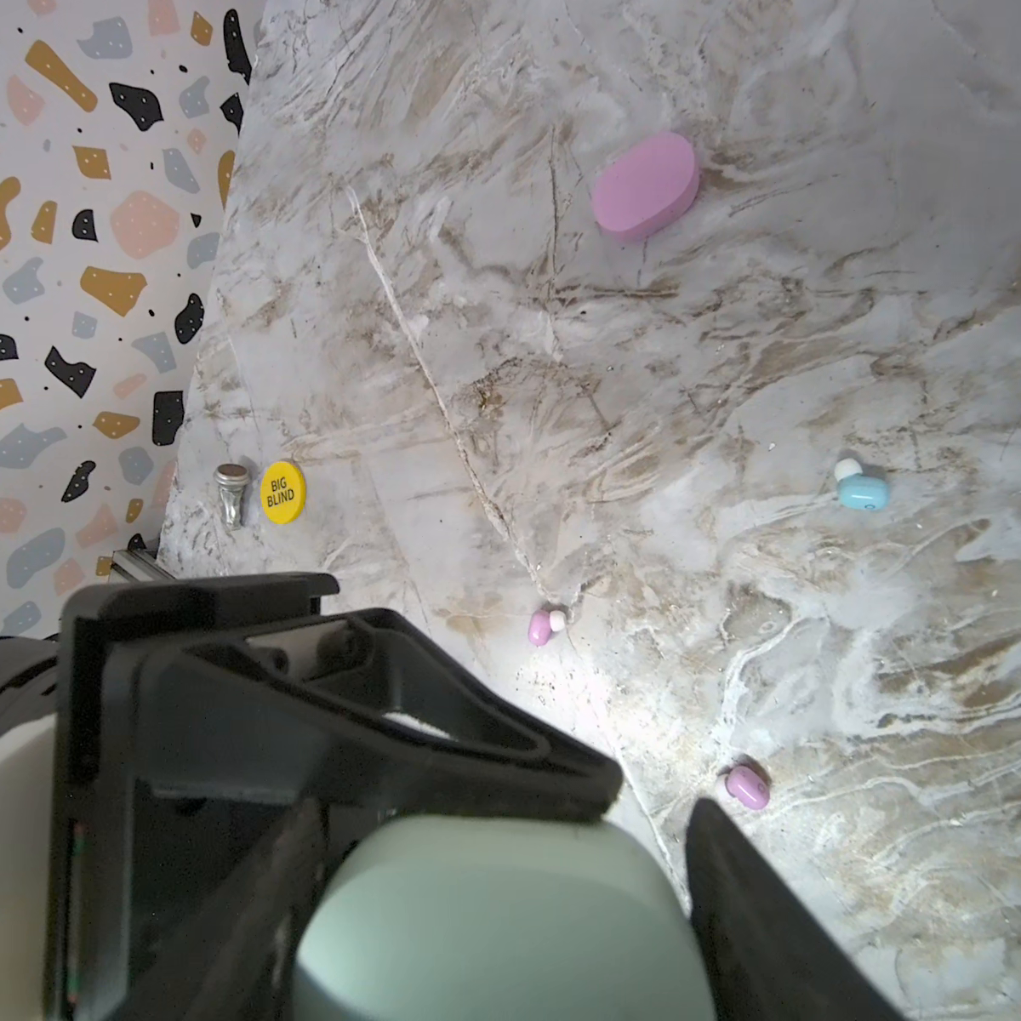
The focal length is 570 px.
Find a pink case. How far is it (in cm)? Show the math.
Pixel: (643, 196)
Opposite edges: (623, 156), (672, 222)
Size in the image = sqrt((672 - 623)**2 + (222 - 156)**2) = 82 px
Physical size ~ 4.6 cm
Distance from the camera = focal length * physical size / size in the image = 570 * 4.6 / 82 = 32.0 cm
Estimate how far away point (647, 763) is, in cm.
34.1
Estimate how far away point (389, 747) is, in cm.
9.3
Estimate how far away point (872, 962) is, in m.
0.287
